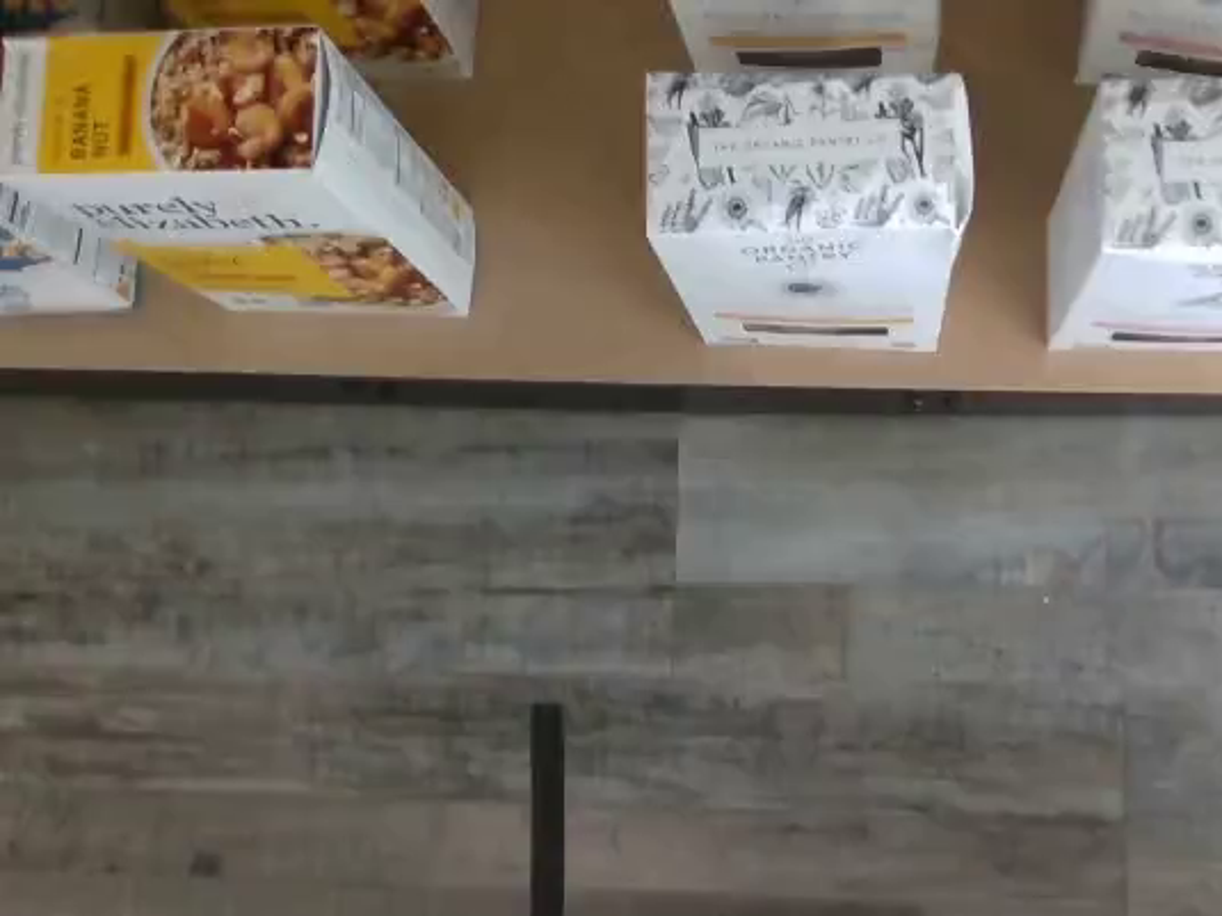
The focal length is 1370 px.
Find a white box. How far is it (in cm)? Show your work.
Pixel: (809, 199)
Opposite edges: (648, 208), (970, 213)
Span in pixels = √((970 − 648)² + (213 − 208)²) = 322 px
Physical span ≈ 12.3 cm
Distance = focal length × physical span / span in pixels = 1370 × 12.3 / 322 = 52.3 cm
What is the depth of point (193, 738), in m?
0.795
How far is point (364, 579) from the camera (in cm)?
79.2
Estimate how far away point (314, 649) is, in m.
0.792
